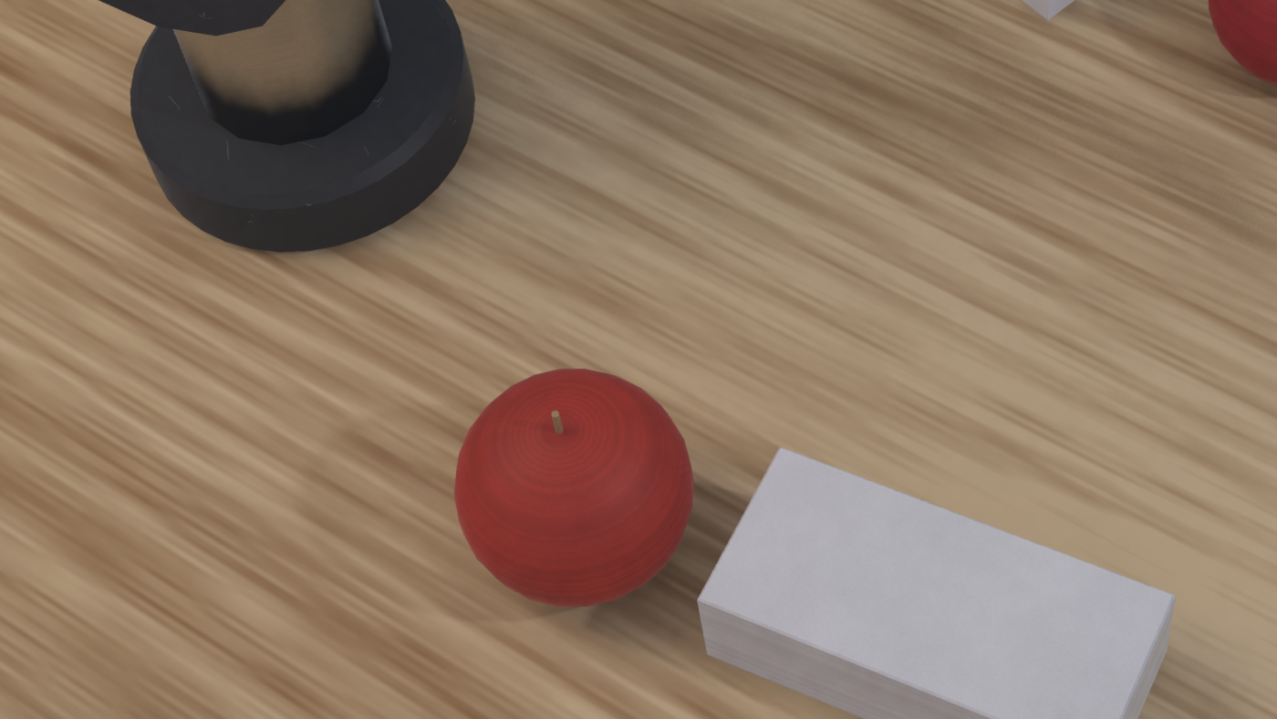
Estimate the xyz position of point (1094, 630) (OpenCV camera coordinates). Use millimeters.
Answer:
(142, 84, 766)

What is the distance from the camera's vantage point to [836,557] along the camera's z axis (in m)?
0.79

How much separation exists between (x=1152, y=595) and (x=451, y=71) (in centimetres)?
33.2

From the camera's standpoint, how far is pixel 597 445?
30.95 inches

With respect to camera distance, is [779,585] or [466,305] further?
[466,305]

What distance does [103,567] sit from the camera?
865 millimetres

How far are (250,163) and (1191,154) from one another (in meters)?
0.35

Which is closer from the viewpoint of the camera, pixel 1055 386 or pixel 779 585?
pixel 779 585

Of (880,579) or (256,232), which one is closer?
(880,579)

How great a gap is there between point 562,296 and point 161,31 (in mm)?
192

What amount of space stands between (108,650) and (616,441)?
199 millimetres

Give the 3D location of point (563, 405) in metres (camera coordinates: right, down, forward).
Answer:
(-0.024, 0.015, 0.795)

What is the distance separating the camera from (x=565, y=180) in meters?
0.94

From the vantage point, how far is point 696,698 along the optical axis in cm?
81.3

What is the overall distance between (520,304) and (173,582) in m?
0.16

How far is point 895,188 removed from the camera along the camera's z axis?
0.92m

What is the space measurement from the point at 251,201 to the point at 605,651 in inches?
8.58

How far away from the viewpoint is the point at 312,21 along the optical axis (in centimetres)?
86.8

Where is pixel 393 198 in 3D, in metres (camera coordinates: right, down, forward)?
(-0.091, -0.060, 0.918)

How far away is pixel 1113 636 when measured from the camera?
0.76 m

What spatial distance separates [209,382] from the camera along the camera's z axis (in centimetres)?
90.2
